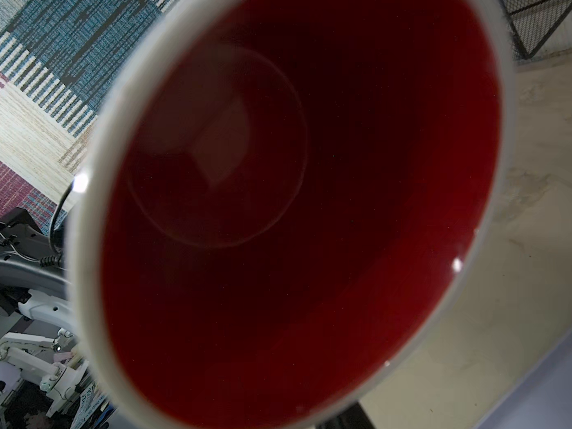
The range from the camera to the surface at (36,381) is 1066 mm.
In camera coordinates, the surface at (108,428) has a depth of 684 mm.
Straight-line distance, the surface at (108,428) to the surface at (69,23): 905 mm.
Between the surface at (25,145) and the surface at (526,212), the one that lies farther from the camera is the surface at (25,145).
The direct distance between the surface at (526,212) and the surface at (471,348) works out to 164 mm.
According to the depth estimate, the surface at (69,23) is 541 mm from the camera.
